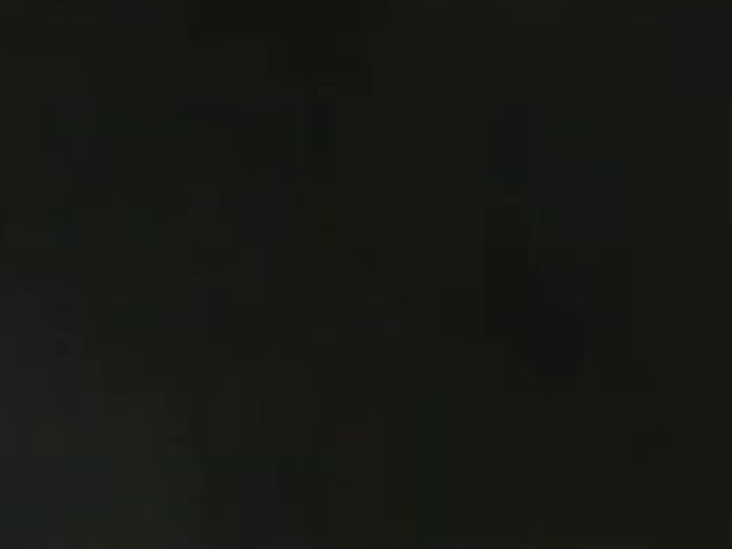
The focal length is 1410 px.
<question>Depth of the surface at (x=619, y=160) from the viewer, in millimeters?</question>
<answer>about 599 mm</answer>
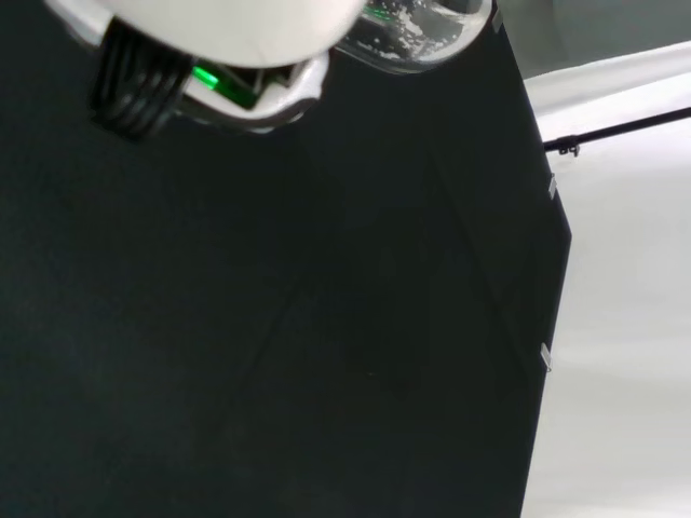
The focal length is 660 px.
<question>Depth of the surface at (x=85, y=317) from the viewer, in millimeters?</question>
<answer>about 321 mm</answer>
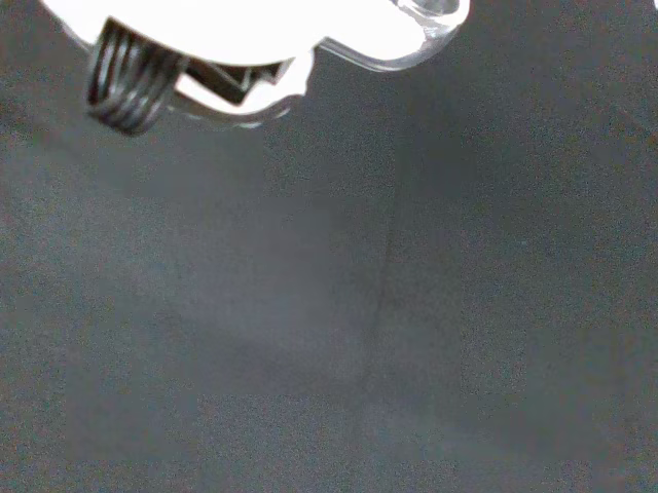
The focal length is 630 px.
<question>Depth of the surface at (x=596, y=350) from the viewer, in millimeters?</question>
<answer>about 476 mm</answer>
